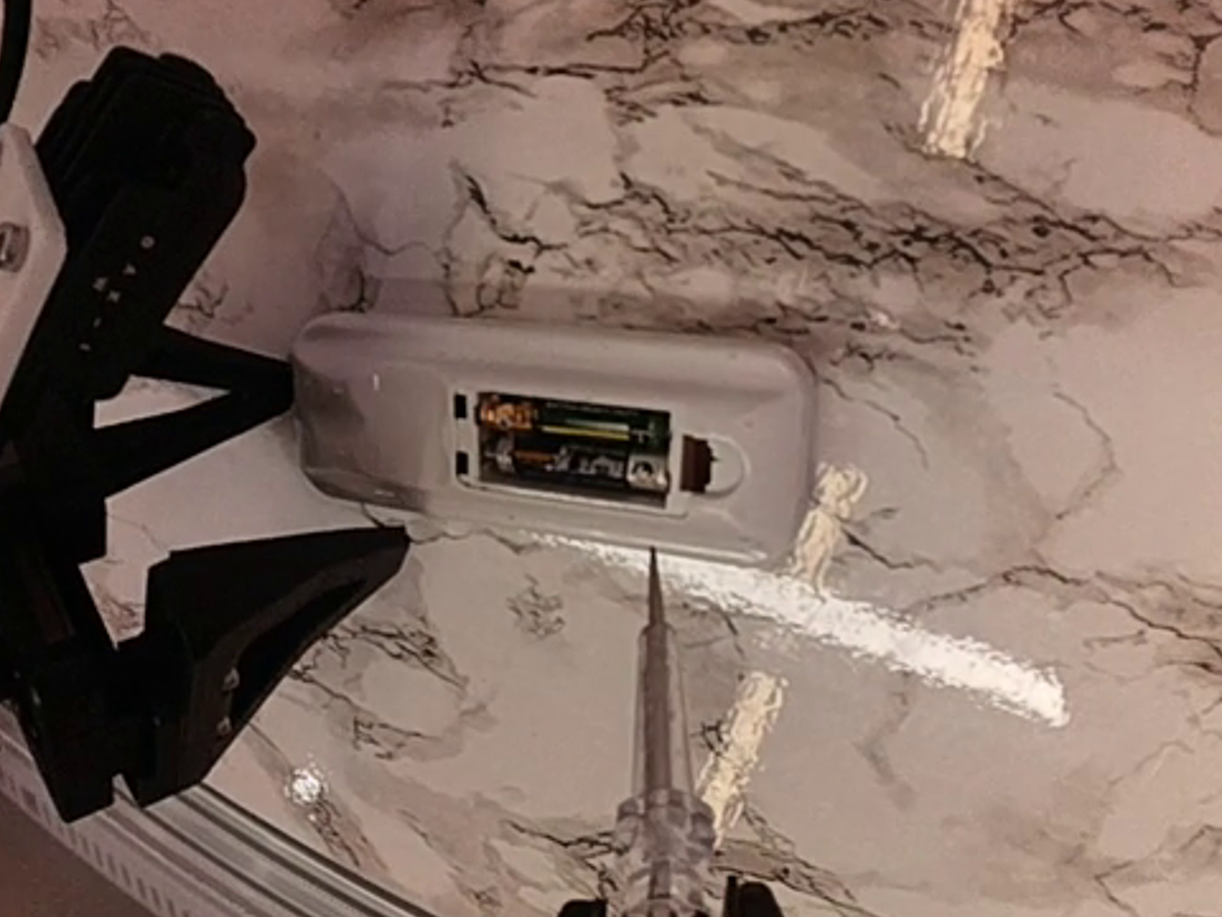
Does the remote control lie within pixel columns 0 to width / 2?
yes
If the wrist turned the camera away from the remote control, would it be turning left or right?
right
